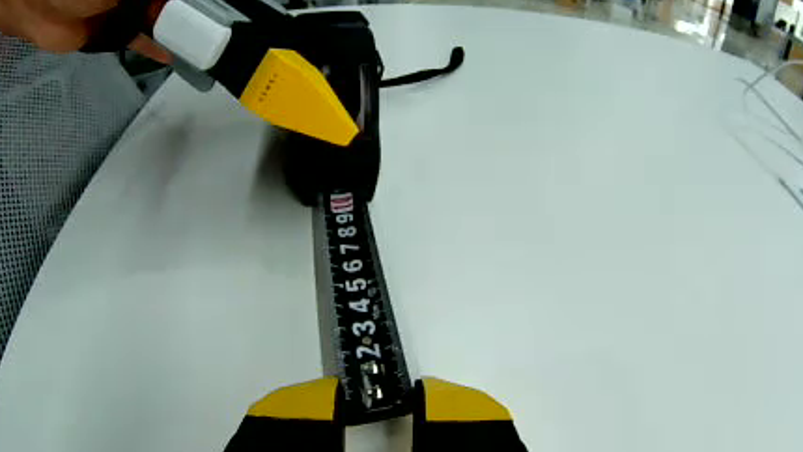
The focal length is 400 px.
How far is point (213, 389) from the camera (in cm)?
12.3
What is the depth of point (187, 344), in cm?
13.7
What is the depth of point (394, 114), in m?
0.272
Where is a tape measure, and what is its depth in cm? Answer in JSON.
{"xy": [368, 359], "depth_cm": 11.9}
